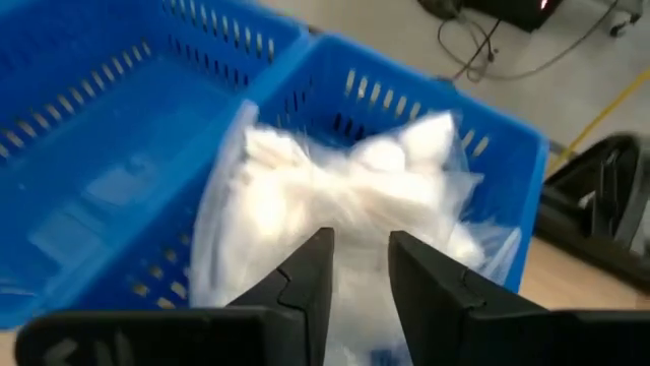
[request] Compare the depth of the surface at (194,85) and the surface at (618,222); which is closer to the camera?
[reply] The surface at (618,222)
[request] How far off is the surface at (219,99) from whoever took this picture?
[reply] 20.0 cm
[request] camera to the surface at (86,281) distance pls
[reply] 9.1 cm
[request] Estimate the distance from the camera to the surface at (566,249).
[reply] 17.4 cm
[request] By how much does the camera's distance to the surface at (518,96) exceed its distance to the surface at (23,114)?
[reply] 139.1 cm
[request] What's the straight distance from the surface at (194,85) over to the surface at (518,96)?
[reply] 171.0 cm
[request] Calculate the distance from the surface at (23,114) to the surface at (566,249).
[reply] 28.3 cm
